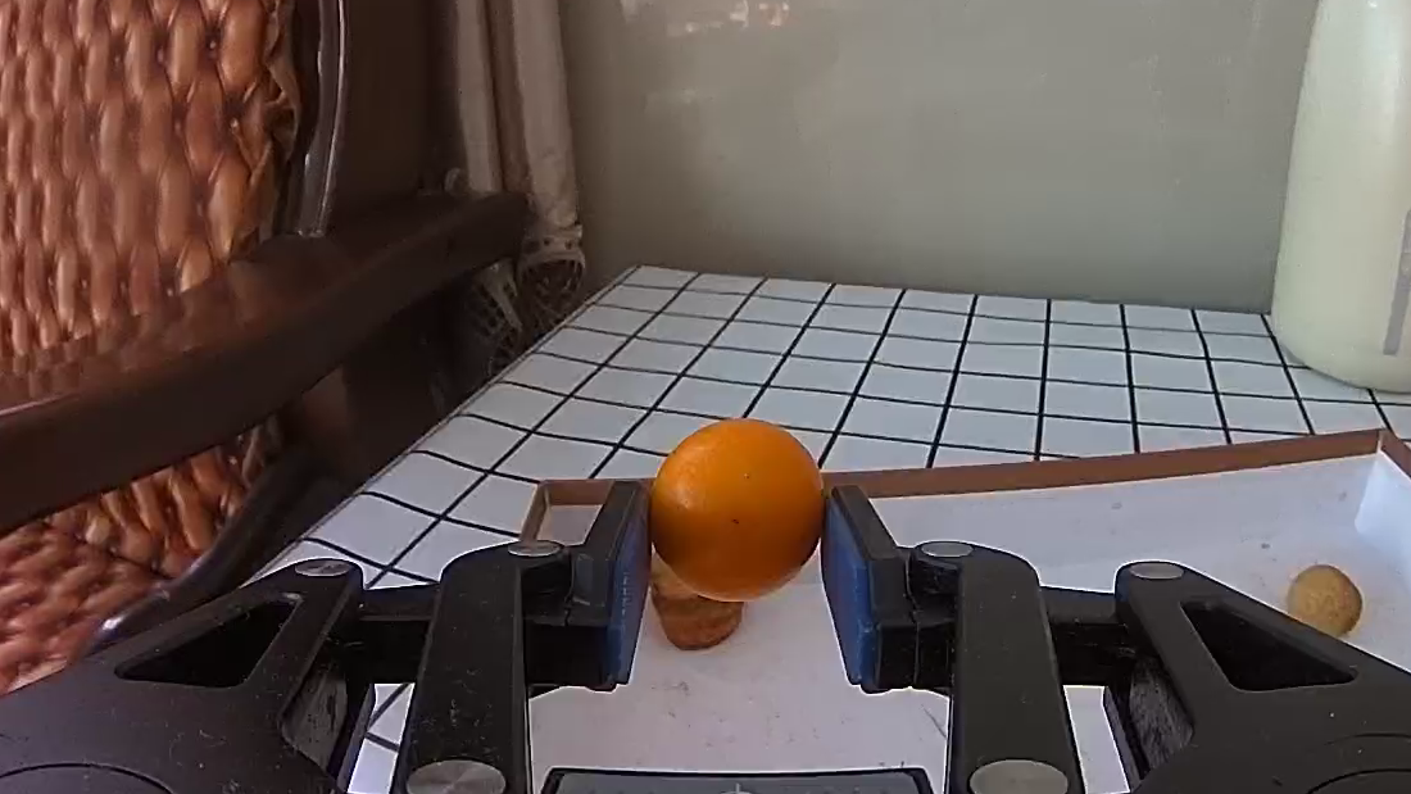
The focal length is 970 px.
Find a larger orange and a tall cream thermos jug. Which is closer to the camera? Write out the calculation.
Larger orange: at (735, 493), depth: about 14.4 cm
Tall cream thermos jug: at (1397, 169), depth: about 41.2 cm
Compare the depths: 14.4 < 41.2
Answer: larger orange
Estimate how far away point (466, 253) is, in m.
0.602
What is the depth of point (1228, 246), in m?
0.591
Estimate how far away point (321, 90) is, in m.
0.558
